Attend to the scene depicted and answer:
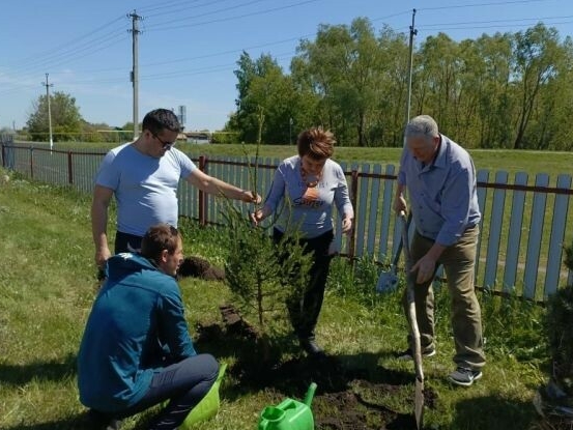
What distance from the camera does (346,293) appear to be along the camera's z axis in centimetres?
590

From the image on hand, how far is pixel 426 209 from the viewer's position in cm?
381

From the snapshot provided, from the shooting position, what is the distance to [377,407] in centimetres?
344

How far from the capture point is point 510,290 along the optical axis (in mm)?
5203

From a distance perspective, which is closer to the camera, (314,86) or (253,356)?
(253,356)

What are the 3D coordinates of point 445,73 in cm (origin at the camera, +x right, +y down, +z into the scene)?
(1610, -1443, 5491)

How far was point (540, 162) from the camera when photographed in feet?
92.6

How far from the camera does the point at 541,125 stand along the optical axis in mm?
52487

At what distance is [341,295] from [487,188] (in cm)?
192

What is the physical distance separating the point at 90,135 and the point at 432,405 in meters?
70.5

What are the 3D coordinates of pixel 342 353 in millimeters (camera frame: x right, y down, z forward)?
(464, 1155, 4386)

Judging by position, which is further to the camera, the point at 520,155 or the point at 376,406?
the point at 520,155

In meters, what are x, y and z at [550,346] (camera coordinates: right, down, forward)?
(1.17, 0.58, 2.37)

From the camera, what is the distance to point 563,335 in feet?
7.55

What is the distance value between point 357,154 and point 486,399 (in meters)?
28.0

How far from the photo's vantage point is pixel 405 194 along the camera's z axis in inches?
273

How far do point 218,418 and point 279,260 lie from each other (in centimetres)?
114

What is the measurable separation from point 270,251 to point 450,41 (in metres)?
55.1

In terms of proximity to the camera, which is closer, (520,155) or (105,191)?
(105,191)

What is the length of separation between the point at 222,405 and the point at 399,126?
54467mm

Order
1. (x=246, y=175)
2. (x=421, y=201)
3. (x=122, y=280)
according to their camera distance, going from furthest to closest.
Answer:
(x=246, y=175), (x=421, y=201), (x=122, y=280)

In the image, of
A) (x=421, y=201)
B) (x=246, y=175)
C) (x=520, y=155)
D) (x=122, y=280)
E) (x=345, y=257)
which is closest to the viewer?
(x=122, y=280)

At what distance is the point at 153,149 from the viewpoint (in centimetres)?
345
